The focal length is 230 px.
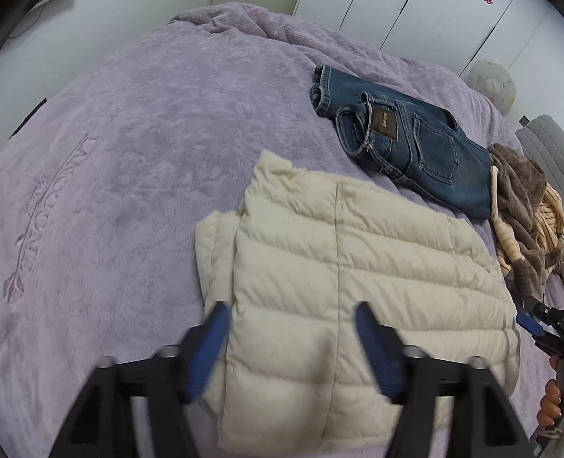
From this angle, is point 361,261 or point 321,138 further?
point 321,138

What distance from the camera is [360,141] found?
0.327m

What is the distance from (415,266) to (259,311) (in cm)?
13.8

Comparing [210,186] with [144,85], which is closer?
[210,186]

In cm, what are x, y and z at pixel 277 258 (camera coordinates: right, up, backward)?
(-0.3, -2.1, -16.4)

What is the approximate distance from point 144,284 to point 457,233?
32.2cm

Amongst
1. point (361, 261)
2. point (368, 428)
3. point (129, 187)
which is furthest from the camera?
point (129, 187)

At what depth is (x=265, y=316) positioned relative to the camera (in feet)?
0.460

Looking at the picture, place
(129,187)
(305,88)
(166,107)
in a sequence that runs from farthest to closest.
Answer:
1. (305,88)
2. (166,107)
3. (129,187)

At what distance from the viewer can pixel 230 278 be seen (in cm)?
16.0

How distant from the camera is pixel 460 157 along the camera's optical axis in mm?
366

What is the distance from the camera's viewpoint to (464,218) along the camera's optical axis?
36.1cm

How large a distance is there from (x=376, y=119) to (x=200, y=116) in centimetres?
26.6

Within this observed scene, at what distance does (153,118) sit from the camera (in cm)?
27.0

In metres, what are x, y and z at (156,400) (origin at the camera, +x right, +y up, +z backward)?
(-0.035, -0.046, -0.044)

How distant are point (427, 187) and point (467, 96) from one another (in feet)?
1.950

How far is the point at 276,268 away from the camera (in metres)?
0.159

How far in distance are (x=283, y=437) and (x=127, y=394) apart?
4.23 inches

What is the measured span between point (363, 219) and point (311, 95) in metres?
0.314

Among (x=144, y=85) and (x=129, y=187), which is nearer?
(x=129, y=187)

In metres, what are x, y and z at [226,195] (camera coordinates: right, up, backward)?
(-0.058, 0.036, -0.239)

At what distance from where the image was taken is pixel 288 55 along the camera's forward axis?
486mm

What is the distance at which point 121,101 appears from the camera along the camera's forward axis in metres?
0.280
